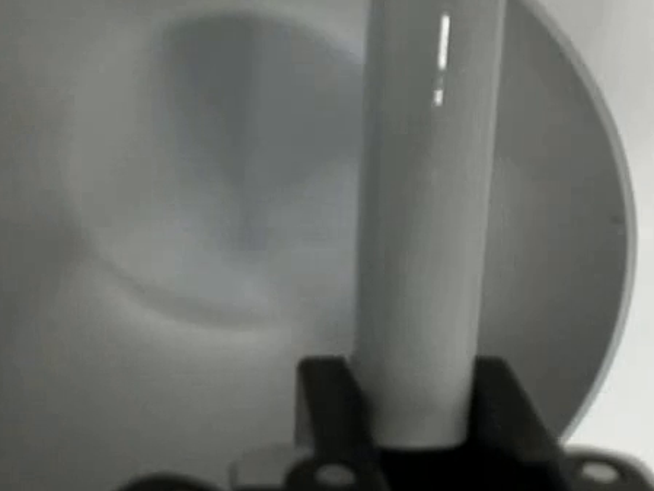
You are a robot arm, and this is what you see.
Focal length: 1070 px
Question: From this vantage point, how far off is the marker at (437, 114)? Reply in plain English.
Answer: Around 15.0 cm.

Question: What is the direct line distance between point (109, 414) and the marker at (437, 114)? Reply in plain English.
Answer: Best guess: 16.7 cm.

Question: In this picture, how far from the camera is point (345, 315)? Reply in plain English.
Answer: Roughly 30.9 cm.

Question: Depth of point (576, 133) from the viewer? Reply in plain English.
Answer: About 23.0 cm from the camera.

